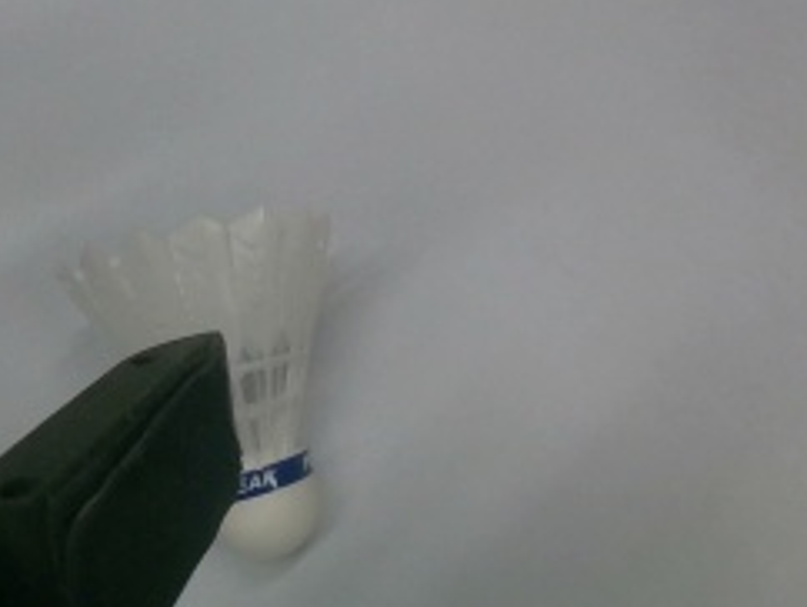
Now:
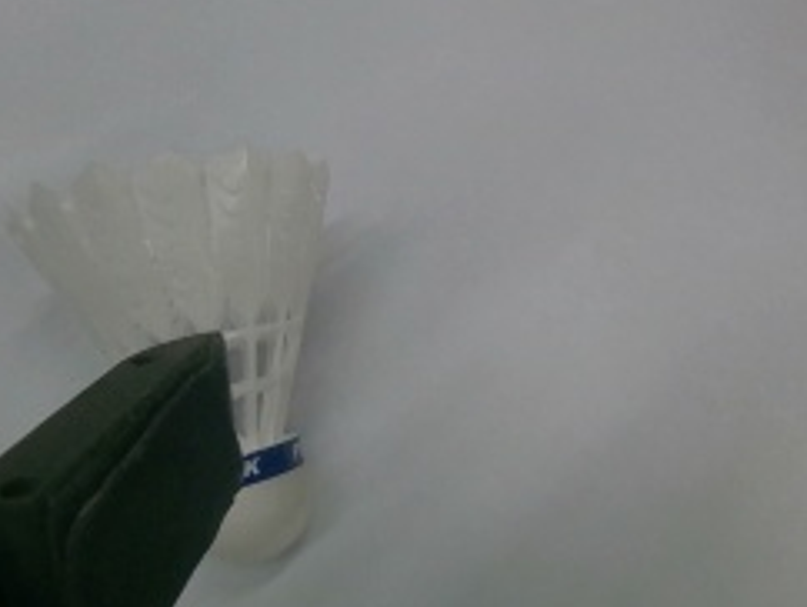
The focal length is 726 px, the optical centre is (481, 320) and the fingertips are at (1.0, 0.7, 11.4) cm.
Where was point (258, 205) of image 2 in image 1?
[272, 256]
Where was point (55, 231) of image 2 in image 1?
[103, 282]
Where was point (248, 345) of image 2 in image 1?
[265, 373]
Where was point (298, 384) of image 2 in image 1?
[306, 403]
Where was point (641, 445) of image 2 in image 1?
[617, 450]
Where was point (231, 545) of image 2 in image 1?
[243, 547]
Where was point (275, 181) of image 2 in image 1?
[286, 236]
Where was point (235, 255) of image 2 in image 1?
[253, 299]
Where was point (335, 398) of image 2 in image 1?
[338, 414]
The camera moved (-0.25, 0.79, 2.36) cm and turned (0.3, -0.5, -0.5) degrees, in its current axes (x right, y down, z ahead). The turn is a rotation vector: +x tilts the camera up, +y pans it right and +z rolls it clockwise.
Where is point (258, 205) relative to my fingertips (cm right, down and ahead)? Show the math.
Match in image 1: (272, 256)
Lens distortion: small
Without the rotation = (272, 256) rotated by (-0.3, 0.5, 0.5) degrees = (279, 258)
Disparity in y = 258 - 205 = 53 px
Pixels from centre = 258 - 320 = -62 px
Depth = (focal length * move down - pixels from centre * move ahead) / disparity = (726 * 0.79 - (-62) * 2.36) / 53 = (573.54 - (-146.32)) / 53 = 719.86 / 53 = 13.6 cm
Right of the camera = (x - centre x) * depth / focal length = (258 - 481) * 13.6 / 726 = -4.2 cm
Down from the camera = (y - centre y) * depth / focal length = (205 - 320) * 13.6 / 726 = -2.2 cm
Offset = (right, down, depth) - fingertips = (-4.2, -2.2, 13.6) - (1.0, 0.7, 11.4) = (-5.2, -2.9, 2.2) cm
Is that point where the fingertips would close? no
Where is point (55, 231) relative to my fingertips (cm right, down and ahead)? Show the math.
Match in image 1: (103, 282)
Lens distortion: small
Without the rotation = (103, 282) rotated by (-0.3, 0.5, 0.5) degrees = (111, 283)
Disparity in x = 111 - 55 = 56 px
Pixels from centre = 111 - 481 = -370 px
Depth = (focal length * move right - pixels from centre * move ahead) / disparity = (726 * (-0.25) - (-370) * 2.36) / 56 = (-181.5 - (-873.2)) / 56 = 691.7 / 56 = 12.4 cm
Right of the camera = (x - centre x) * depth / focal length = (55 - 481) * 12.4 / 726 = -7.3 cm
Down from the camera = (y - centre y) * depth / focal length = (231 - 320) * 12.4 / 726 = -1.5 cm
Offset = (right, down, depth) - fingertips = (-7.3, -1.5, 12.4) - (1.0, 0.7, 11.4) = (-8.3, -2.2, 1.0) cm
Is that point where the fingertips would close? no
